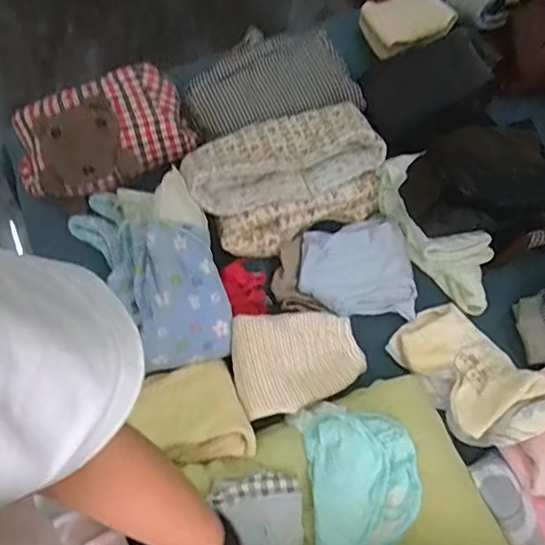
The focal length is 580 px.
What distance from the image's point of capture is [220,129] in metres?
1.000

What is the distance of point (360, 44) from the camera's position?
3.674 ft

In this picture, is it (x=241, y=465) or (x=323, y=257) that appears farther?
(x=323, y=257)

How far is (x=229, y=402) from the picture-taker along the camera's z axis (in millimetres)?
771

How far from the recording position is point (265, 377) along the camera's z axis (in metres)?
0.805

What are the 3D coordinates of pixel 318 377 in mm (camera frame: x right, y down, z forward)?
(65, 149, 819)

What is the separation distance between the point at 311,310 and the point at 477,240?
279 mm

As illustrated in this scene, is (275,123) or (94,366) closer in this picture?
(94,366)

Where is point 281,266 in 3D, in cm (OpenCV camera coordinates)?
(1.5, -1.0, 92.2)

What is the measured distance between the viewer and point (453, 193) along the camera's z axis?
0.877 m

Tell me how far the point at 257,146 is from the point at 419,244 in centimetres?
30.0

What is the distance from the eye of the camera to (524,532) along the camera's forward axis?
738mm

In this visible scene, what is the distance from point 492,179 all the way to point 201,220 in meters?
0.446

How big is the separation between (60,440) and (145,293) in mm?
587

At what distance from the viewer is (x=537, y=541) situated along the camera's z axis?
737 mm

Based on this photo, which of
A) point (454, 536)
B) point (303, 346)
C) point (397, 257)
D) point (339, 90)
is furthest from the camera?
point (339, 90)

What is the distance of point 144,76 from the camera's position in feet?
3.126

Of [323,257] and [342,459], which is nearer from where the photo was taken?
[342,459]

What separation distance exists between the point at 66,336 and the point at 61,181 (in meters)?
0.749

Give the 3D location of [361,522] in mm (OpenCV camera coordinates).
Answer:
(109, 307, 713)

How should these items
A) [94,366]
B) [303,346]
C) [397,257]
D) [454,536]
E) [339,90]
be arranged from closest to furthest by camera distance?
[94,366]
[454,536]
[303,346]
[397,257]
[339,90]

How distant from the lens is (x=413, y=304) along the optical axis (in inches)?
35.67

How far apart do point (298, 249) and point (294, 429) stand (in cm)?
28.5
